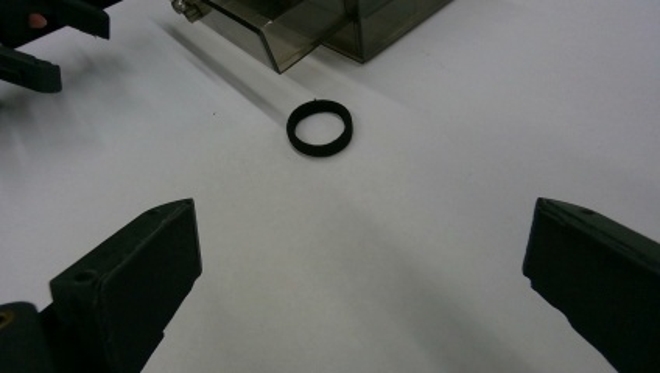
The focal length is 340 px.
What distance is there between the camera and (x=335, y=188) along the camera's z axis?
0.640 feet

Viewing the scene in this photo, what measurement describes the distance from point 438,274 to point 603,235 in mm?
92

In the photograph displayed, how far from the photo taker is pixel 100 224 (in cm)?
21.3

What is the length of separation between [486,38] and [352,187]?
16.4cm

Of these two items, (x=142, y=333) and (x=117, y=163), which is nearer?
(x=142, y=333)

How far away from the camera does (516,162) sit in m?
0.184

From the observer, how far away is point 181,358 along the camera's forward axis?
0.155 m

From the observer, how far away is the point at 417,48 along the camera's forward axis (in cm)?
25.9

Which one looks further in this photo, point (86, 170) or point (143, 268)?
point (86, 170)

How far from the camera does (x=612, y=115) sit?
191mm

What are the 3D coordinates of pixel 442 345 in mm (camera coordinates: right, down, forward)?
(47, 66, 139)

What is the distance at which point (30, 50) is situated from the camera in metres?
0.388

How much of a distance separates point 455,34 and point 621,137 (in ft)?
0.443

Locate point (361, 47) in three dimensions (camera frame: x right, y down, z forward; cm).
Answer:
(2.4, -10.1, 24.5)

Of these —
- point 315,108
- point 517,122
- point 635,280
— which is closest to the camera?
point 635,280

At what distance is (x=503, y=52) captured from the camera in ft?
0.785

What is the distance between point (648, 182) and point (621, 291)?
5.54 inches

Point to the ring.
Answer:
[321, 129]
